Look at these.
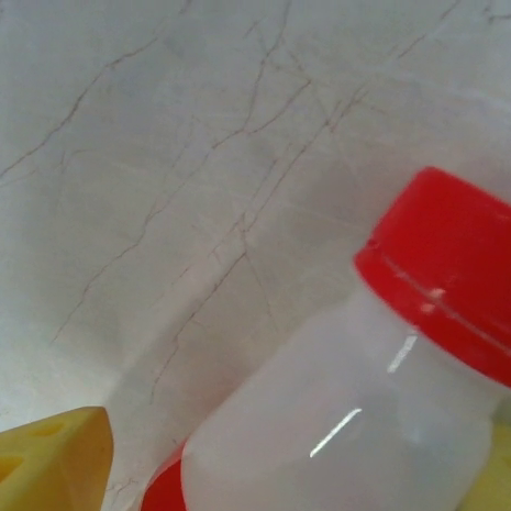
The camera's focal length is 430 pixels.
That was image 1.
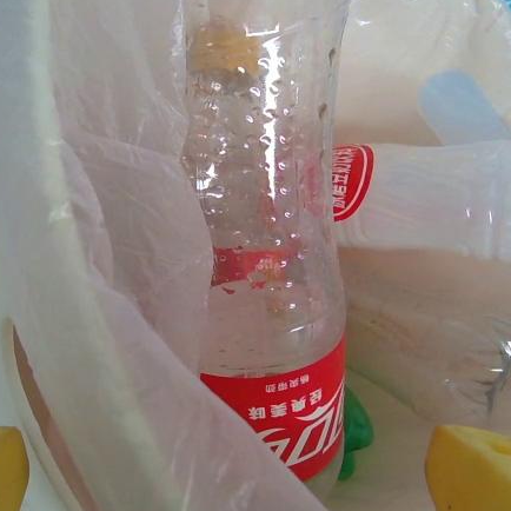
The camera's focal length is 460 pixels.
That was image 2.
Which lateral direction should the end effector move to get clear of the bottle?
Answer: left
